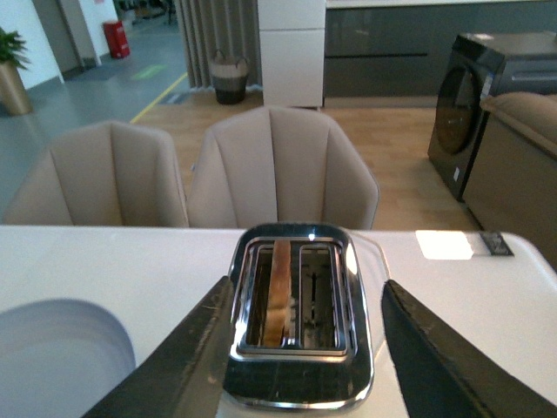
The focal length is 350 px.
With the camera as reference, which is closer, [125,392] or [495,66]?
[125,392]

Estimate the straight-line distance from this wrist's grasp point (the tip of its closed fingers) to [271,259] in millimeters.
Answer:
340

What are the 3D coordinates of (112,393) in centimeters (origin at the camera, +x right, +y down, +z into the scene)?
(-2.9, 3.2, 6.1)

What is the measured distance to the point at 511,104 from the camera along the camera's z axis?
1568 millimetres

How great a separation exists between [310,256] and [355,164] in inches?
19.68

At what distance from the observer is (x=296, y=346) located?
322 mm

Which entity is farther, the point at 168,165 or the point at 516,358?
the point at 168,165

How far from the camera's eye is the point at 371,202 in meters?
0.883

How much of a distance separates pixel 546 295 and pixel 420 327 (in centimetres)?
69.4

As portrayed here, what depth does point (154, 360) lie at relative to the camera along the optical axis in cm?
6.8

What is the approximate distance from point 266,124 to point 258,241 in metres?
0.538

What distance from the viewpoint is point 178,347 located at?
7.1 cm

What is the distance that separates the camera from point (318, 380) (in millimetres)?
295

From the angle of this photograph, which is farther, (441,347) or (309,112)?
(309,112)

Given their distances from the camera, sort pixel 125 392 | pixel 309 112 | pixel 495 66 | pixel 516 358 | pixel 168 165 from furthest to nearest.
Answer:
pixel 495 66 → pixel 309 112 → pixel 168 165 → pixel 516 358 → pixel 125 392

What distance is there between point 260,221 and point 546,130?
121.1cm

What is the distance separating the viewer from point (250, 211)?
0.935 m

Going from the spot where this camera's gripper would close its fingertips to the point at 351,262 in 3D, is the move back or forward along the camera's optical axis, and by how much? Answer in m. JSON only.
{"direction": "forward", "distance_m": 0.313}

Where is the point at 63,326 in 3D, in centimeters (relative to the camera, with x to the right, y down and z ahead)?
(-21.1, 11.2, 33.6)

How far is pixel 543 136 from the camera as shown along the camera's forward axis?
134.4 centimetres

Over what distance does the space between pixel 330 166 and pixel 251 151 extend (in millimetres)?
209

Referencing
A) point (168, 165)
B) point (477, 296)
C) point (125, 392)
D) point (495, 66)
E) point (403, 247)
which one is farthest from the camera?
point (495, 66)

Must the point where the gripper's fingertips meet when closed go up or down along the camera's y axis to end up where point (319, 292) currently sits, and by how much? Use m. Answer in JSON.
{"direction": "down", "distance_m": 0.088}

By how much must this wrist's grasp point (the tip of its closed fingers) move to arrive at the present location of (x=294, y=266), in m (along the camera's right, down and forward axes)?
(0.011, 0.040, 0.310)

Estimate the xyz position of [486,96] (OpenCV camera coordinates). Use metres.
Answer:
(1.087, -0.611, 1.798)

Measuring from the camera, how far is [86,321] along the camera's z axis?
330 mm

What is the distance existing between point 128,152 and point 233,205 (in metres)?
0.297
